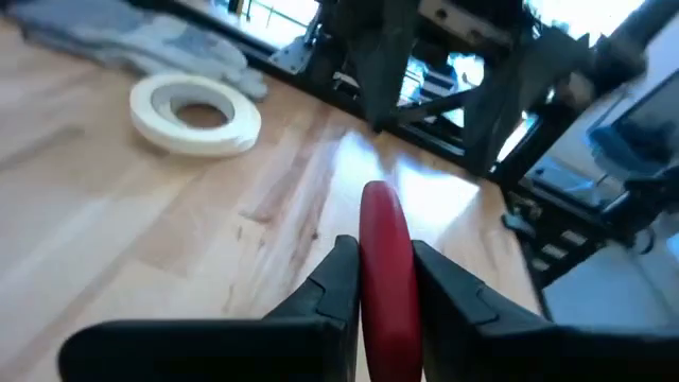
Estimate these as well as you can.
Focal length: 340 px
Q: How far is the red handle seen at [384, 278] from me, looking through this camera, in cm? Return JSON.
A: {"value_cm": 8.4}
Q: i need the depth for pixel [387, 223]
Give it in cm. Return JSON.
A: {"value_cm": 10.0}
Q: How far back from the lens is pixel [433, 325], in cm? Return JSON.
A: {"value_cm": 7.2}
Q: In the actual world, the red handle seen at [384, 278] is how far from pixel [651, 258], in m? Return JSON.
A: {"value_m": 3.094}
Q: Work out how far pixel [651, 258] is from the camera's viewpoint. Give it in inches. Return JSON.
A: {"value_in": 91.2}
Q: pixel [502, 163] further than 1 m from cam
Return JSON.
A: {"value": false}
